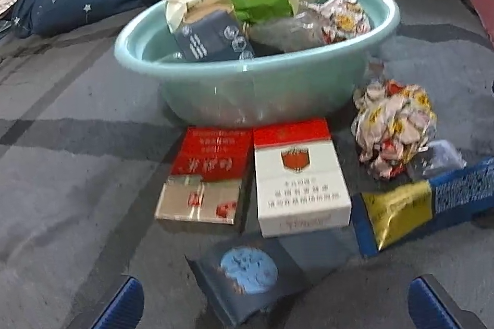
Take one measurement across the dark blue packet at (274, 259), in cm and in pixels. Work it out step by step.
Real size ≈ 9.0 cm
Edges: (205, 295), (332, 230)
Size in pixels = √((332 − 205)² + (295 − 230)²) = 143 px
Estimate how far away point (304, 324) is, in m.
0.17
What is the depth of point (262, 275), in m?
0.18
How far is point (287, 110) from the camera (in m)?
0.24
